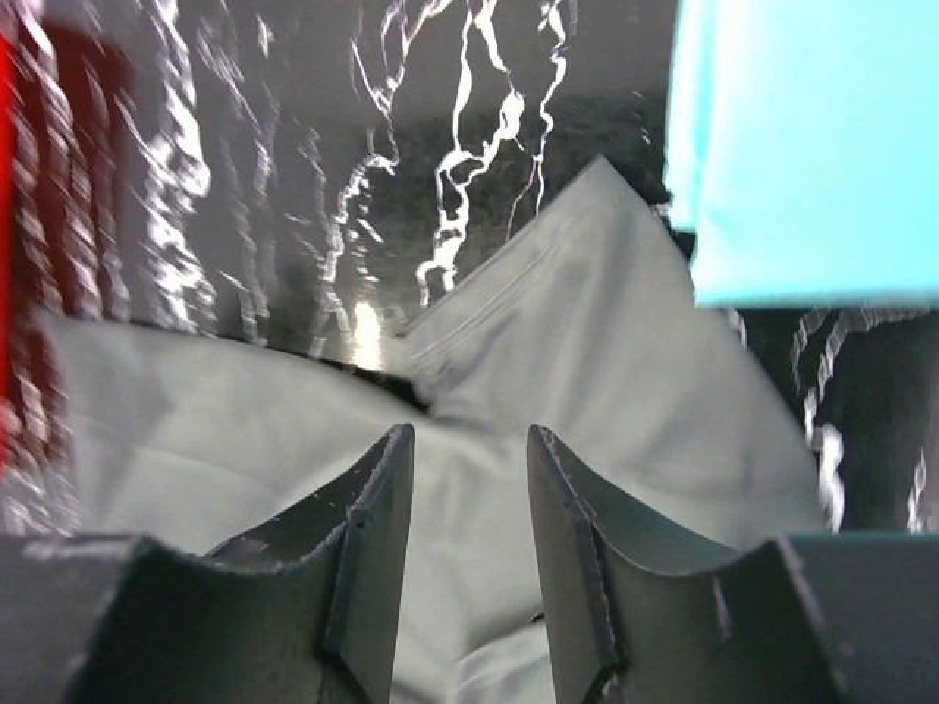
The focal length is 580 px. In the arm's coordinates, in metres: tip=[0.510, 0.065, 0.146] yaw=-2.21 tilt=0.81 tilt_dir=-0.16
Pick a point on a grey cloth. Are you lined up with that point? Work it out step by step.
Grey cloth: at (575, 336)
Going straight down, the gripper lands at: (598, 352)
Gap right in the image ≈ -0.012 m
Gap up in the image ≈ 0.007 m
Image right, in the arm's axes = (cos(yaw), sin(yaw)) = (cos(-2.21), sin(-2.21)) = (-0.597, -0.803)
Image up, in the arm's axes = (-sin(yaw), cos(yaw)) = (0.803, -0.597)
Move = gap right × image right + gap up × image up = -0.012 × (-0.597, -0.803) + 0.007 × (0.803, -0.597) = (0.013, 0.005) m
Target = tip + move = (0.510, 0.065) + (0.013, 0.005) = (0.523, 0.070) m
Distance to move = √(0.013² + 0.005²) = 0.014 m
Lined up (within 0.02 m)? 0.014 < 0.02, so yes
